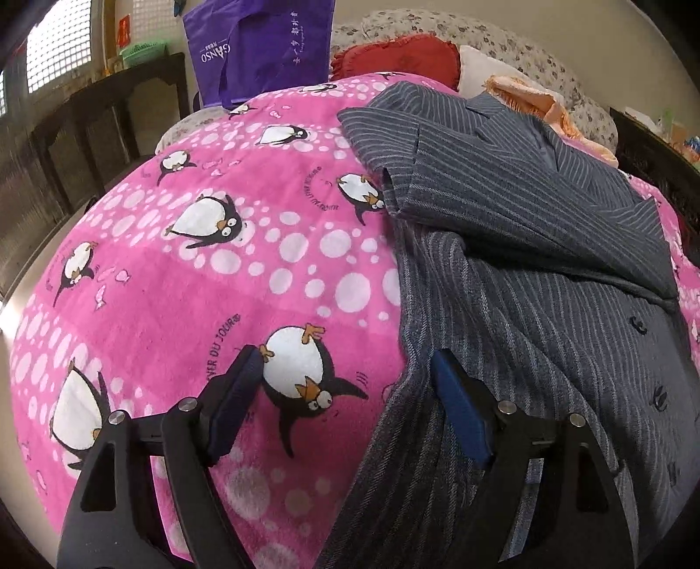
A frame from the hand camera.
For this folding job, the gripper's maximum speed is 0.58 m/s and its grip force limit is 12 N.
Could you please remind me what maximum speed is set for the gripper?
The gripper's maximum speed is set to 0.58 m/s.
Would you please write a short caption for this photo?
Striped garment on penguin-print bedding
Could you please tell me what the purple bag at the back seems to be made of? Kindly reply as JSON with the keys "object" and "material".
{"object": "purple bag", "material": "paper or a similar thin sheet material"}
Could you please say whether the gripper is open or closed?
The gripper is open, with its two fingers apart.
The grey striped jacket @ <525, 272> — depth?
14.6 cm
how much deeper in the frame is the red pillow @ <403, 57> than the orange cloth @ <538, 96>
13.0 cm
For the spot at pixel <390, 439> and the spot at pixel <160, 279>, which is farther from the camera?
the spot at pixel <160, 279>
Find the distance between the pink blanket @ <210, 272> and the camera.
12.9 cm
